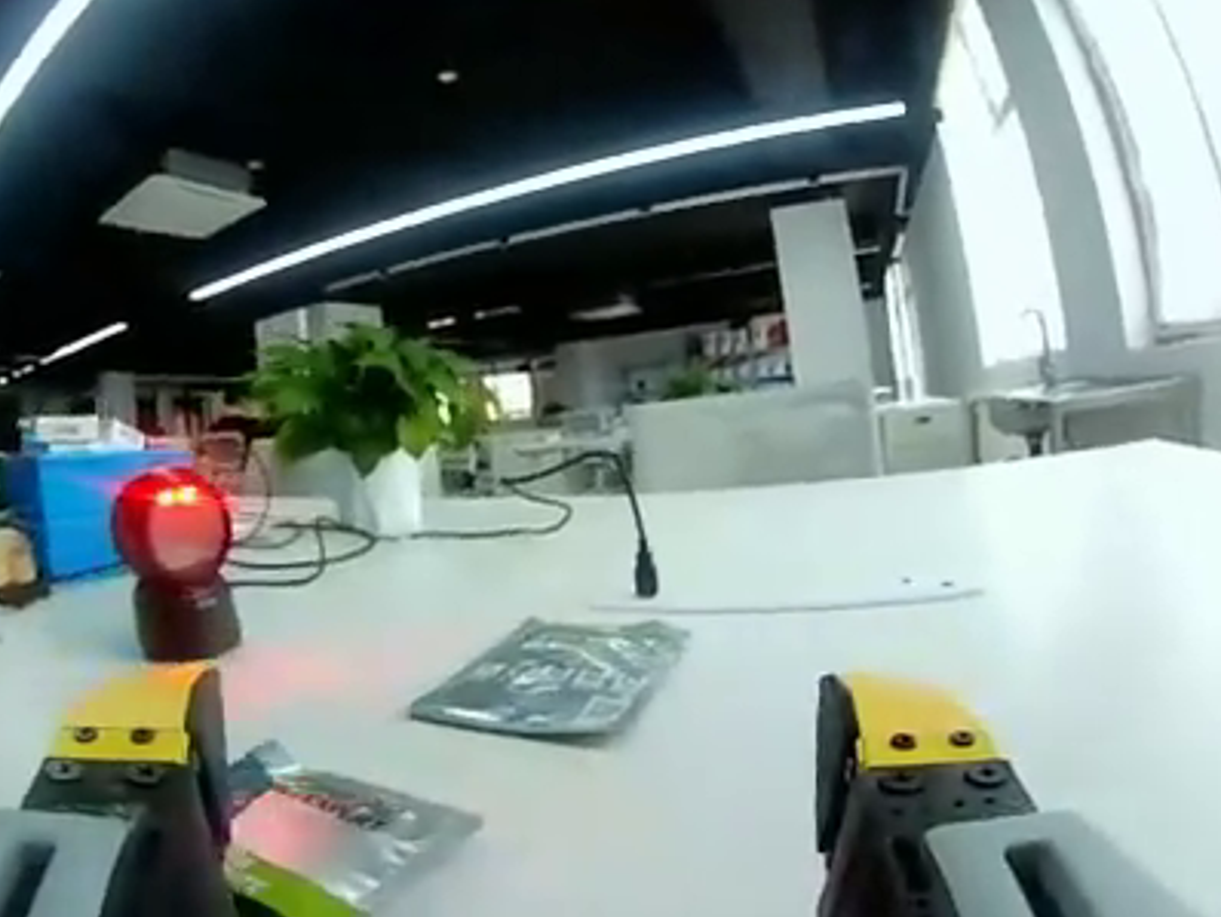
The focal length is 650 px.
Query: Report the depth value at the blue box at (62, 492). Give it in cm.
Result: 57.1 centimetres
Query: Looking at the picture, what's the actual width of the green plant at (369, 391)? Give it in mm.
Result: 188 millimetres
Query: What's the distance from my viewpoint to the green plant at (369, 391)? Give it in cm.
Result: 88.2 centimetres
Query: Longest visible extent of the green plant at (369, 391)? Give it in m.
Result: 0.300 metres
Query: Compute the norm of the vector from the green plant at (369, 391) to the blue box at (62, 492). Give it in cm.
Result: 44.2 centimetres
